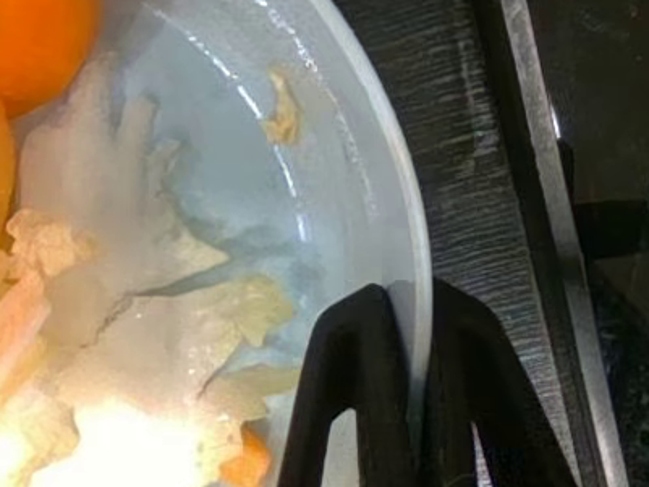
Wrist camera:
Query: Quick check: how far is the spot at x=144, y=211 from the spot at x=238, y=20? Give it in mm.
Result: 30 mm
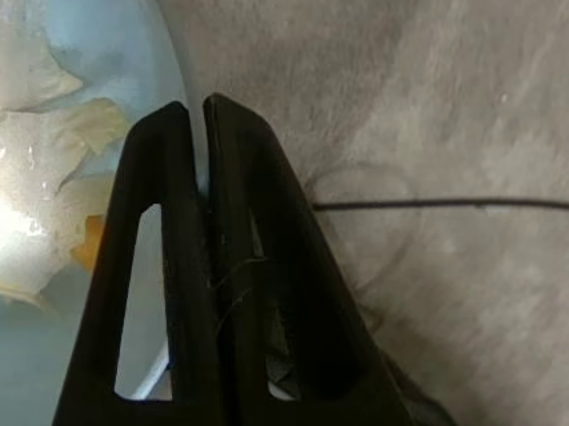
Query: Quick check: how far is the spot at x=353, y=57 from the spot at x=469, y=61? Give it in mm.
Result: 96 mm
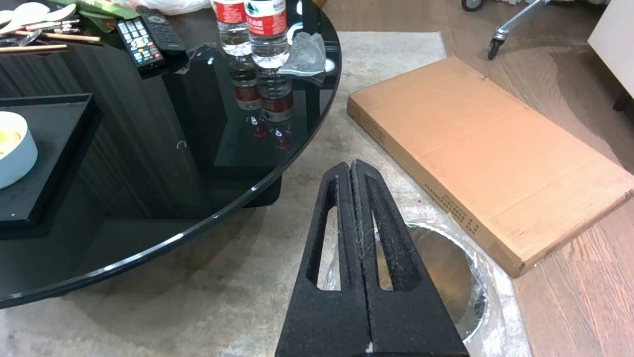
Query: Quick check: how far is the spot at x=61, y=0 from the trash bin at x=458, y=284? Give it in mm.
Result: 1001 mm
